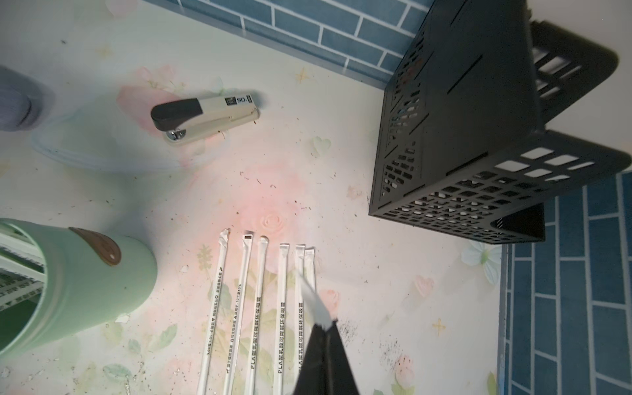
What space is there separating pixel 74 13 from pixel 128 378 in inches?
22.04

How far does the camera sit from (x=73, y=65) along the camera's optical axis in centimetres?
36.8

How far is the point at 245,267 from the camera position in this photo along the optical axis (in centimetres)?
34.6

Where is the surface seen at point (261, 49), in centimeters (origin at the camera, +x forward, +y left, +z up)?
(44.2, 11.5, 28.9)

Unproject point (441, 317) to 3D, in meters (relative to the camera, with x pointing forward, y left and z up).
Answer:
(0.394, -0.217, -0.185)

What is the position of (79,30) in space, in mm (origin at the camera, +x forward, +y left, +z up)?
(382, 412, 280)

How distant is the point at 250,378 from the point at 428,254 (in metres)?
0.349

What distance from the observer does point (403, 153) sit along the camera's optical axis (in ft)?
1.057

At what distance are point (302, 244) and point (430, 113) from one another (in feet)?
0.837

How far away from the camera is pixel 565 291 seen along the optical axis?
1.186 feet

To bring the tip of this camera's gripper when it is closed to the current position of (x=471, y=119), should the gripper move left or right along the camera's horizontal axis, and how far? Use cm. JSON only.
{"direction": "right", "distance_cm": 13.6}

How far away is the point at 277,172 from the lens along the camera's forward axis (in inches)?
15.37

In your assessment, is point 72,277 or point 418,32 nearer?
point 72,277

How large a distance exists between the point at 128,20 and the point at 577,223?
0.846 meters

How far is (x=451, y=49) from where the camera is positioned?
264 mm

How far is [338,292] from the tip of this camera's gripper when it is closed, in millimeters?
286

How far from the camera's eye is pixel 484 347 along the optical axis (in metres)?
0.399

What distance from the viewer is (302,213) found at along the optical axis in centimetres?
38.3

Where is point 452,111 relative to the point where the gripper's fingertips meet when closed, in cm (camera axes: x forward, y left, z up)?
(13.9, -14.0, 14.3)

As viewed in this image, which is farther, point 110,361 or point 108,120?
point 108,120

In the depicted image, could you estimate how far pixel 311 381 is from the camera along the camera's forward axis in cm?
6.5

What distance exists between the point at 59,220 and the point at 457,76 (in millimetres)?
549

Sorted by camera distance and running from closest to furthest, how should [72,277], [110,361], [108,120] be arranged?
1. [72,277]
2. [110,361]
3. [108,120]

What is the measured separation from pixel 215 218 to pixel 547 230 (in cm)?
58.8

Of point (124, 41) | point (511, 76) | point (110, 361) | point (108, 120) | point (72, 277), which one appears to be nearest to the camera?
point (511, 76)

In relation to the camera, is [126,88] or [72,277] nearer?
[72,277]

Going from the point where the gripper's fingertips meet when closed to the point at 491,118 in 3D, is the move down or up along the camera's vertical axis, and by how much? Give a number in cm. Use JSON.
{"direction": "up", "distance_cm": 11.4}
